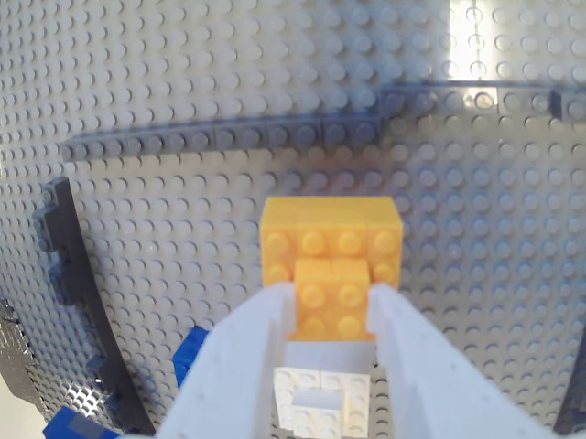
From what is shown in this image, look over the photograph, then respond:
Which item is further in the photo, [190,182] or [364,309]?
[190,182]

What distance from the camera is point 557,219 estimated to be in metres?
0.139

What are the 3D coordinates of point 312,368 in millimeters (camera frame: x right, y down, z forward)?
(-3, 54, 153)

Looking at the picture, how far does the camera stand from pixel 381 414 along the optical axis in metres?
0.181

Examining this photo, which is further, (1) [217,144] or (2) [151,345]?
(2) [151,345]

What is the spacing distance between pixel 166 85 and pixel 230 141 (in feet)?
0.105

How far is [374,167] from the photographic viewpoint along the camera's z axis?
0.483 feet

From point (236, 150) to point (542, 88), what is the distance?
0.089 m

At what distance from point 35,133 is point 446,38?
159 mm

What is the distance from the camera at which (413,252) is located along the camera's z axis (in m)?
0.154

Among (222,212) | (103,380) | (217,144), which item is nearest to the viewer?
(217,144)

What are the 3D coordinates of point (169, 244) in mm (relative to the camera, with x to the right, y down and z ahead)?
(-54, 16, 171)

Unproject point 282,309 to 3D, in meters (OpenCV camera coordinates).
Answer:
(-0.008, 0.022, 0.101)

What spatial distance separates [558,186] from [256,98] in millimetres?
95

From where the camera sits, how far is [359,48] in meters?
0.135

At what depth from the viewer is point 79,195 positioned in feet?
0.572

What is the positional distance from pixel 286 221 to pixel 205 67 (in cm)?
6.1

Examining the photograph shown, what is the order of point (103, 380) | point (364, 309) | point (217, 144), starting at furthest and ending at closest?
1. point (103, 380)
2. point (217, 144)
3. point (364, 309)

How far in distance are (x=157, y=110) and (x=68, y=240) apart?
67 mm

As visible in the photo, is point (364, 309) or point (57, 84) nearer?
point (364, 309)

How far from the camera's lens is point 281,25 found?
0.136m

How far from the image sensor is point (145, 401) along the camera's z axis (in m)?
0.211

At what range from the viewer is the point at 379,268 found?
4.61 inches
